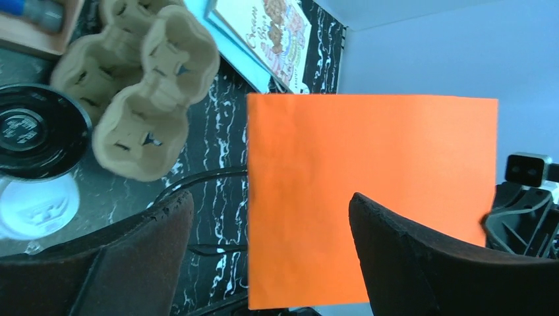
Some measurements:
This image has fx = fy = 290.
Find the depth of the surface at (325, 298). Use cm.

27.7 centimetres

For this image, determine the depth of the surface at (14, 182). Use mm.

300 millimetres

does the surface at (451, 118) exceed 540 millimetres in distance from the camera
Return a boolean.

False

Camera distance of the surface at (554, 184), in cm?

37.3 centimetres

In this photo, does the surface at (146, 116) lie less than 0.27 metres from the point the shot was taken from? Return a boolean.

False

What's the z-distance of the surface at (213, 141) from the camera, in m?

0.529 metres

